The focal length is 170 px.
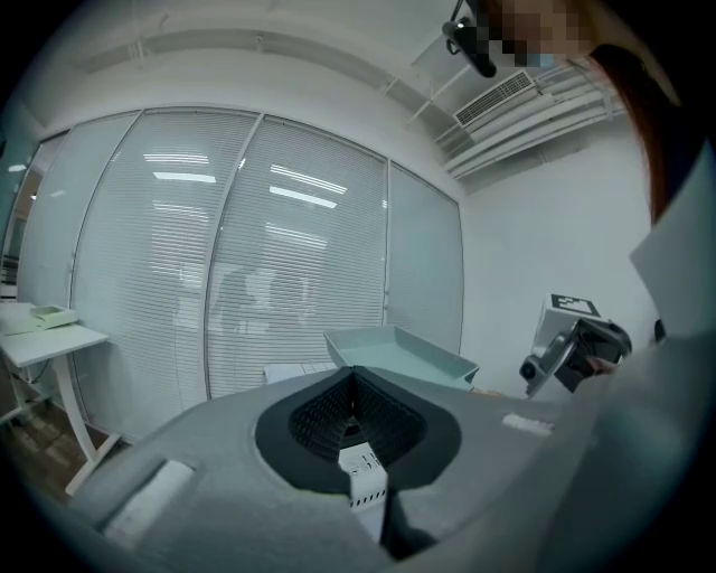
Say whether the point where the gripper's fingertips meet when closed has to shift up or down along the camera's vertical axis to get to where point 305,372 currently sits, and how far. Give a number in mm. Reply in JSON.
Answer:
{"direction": "down", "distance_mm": 360}

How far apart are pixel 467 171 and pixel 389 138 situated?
1.012 metres

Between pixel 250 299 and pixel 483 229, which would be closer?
pixel 250 299

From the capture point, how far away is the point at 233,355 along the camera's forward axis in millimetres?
726

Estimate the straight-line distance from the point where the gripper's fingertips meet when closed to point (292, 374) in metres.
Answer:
0.745

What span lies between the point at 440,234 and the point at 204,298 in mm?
1834

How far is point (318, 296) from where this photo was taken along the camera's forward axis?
94.7cm

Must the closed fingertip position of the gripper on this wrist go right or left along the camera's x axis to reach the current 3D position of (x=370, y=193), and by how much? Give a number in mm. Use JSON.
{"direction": "right", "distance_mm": 98}

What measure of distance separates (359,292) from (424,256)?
26.80 inches

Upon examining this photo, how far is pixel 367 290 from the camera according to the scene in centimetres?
109.1

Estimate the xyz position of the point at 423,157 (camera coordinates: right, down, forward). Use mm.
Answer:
(725, -1382, 1504)

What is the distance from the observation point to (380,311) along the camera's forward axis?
1.127 metres

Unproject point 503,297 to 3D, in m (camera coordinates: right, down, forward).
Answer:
(1.403, 0.119, 1.305)

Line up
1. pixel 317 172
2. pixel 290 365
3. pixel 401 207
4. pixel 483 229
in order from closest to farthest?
pixel 290 365 < pixel 317 172 < pixel 401 207 < pixel 483 229

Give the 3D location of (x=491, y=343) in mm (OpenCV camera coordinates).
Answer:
(1300, 563, 1323)

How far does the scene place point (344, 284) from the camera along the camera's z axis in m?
1.021

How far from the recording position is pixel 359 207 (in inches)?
43.47

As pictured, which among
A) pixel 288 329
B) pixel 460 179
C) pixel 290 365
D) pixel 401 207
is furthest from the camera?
pixel 460 179

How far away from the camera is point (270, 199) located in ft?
2.792

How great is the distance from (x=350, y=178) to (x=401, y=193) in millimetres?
462

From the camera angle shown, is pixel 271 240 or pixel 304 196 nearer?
pixel 271 240

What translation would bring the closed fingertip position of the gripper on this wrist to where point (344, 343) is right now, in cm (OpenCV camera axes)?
(-3.0, 5.1, 18.0)

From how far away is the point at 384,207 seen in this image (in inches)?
47.24

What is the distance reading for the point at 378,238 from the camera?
1.155 m

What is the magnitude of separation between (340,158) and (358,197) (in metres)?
0.341

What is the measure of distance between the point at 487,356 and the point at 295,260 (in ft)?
6.101

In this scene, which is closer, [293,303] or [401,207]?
[293,303]
